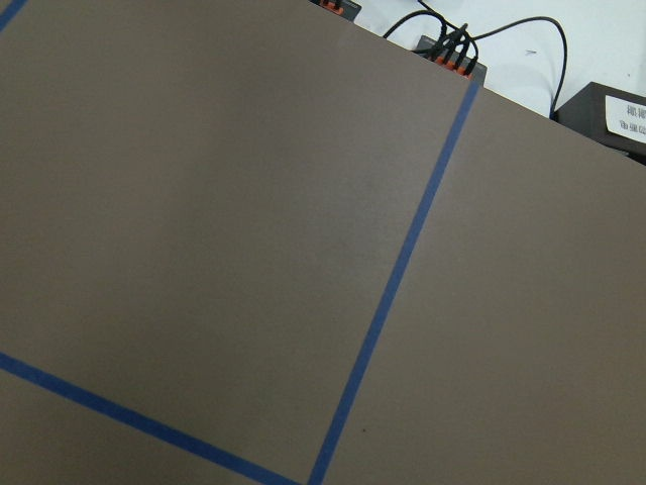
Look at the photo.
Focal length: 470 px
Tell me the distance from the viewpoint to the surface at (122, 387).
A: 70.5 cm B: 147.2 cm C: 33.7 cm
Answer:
C
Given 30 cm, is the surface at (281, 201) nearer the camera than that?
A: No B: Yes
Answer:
A
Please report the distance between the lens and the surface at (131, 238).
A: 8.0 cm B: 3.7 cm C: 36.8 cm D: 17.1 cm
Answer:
C
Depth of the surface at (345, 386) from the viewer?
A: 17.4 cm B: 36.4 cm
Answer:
B
